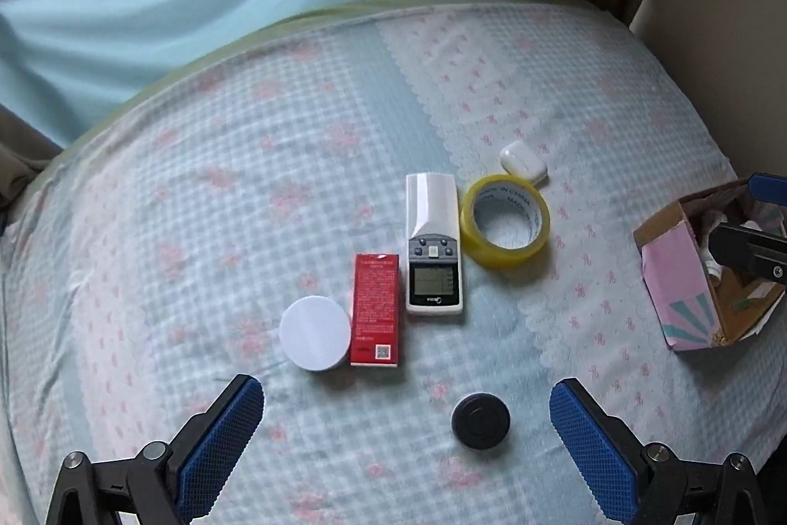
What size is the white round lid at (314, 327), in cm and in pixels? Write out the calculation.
Actual span ~ 6.9 cm
Opposite edges: (314, 295), (314, 371)
Span in the image = 371 - 295 = 76 px
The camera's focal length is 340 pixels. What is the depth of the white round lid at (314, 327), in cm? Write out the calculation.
Distance from the camera = focal length * actual span / span in the image = 340 * 6.9 / 76 = 30.9 cm
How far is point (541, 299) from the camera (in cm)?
35.3
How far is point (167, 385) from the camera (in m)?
0.313
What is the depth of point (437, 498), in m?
0.296
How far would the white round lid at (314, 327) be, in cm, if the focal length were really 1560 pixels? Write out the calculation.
Distance from the camera = focal length * actual span / span in the image = 1560 * 6.9 / 76 = 141.6 cm
